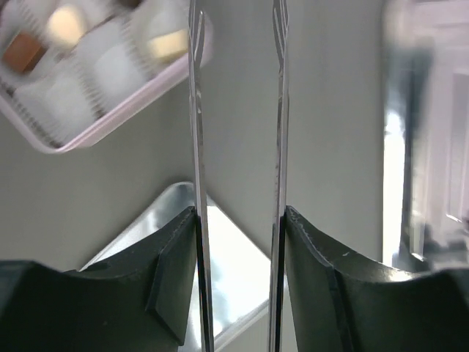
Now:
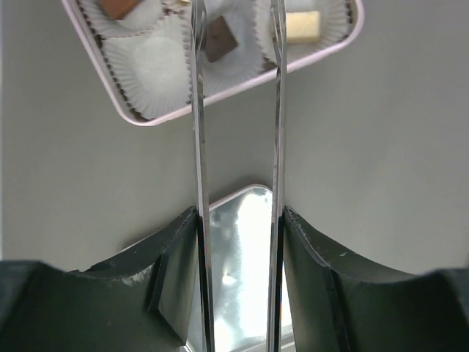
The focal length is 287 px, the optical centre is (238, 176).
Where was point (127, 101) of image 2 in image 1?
[46, 136]
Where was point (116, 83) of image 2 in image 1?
[33, 122]
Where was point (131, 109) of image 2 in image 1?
[51, 142]
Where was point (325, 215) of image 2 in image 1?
[248, 193]
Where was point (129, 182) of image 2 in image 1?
[72, 208]
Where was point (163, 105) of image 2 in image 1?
[81, 133]
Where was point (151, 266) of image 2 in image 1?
on the gripper
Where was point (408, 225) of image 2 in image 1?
[320, 183]
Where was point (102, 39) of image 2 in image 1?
[14, 90]
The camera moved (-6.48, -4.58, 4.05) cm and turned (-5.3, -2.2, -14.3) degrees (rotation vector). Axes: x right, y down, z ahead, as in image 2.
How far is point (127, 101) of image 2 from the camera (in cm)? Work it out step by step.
In image 1: (46, 136)
Lens distortion: small
Corrected for the turn = (46, 136) rotated by (5.3, 2.2, 14.3) degrees = (76, 65)
Shift in x = 76 − 127 = -51 px
Pixels from centre = 76 − 238 = -162 px
Depth = (focal length × move right − pixels from centre × move ahead) / shift = (287 × (-6.48) − (-162) × 4.05) / (-51) = (-1859.76 − (-656.1)) / (-51) = -1203.66 / (-51) = 23.6 cm
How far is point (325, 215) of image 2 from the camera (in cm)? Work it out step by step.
In image 1: (248, 193)
Lens distortion: small
Corrected for the turn = (248, 193) rotated by (5.3, 2.2, 14.3) degrees = (258, 170)
Shift in x = 258 − 325 = -67 px
Pixels from centre = 258 − 238 = 20 px
Depth = (focal length × move right − pixels from centre × move ahead) / shift = (287 × (-6.48) − 20 × 4.05) / (-67) = (-1859.76 − 81) / (-67) = -1940.76 / (-67) = 29.0 cm
